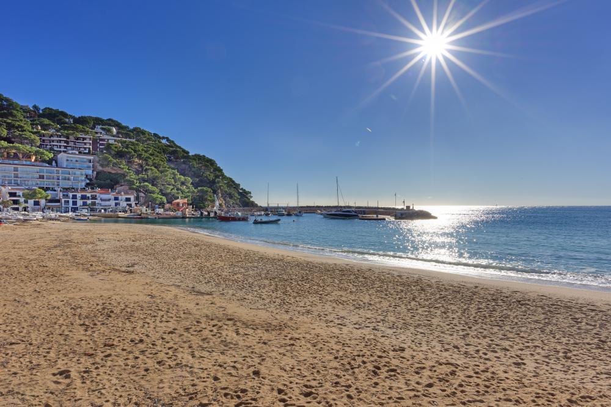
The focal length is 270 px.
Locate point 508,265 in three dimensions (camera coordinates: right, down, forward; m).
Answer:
(14.88, 4.54, 19.80)

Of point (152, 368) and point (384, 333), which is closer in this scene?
point (152, 368)

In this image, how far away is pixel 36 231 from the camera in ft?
99.5

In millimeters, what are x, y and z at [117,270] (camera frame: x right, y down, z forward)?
(-9462, 3358, 13570)

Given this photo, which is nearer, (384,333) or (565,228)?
(384,333)

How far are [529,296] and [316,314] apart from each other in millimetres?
9493

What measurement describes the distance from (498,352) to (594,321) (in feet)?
17.2

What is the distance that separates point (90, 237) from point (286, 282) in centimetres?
2385

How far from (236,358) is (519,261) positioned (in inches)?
945

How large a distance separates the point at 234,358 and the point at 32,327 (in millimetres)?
5389

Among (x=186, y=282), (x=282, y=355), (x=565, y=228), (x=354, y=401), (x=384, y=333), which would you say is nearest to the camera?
(x=354, y=401)

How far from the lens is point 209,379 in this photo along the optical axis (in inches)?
194

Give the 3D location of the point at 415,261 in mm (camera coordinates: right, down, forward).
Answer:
(8773, 4619, 21625)

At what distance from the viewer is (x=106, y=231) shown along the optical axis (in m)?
32.0

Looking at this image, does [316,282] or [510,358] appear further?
[316,282]

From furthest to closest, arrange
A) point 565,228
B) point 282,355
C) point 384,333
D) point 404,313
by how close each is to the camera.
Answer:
point 565,228
point 404,313
point 384,333
point 282,355

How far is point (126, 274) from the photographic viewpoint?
12.8 m

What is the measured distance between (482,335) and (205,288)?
977cm

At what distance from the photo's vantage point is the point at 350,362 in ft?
18.9

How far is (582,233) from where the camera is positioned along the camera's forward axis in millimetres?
42312

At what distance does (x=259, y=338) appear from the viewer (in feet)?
22.1

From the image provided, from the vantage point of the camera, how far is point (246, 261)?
17609 mm

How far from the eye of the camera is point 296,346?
636cm
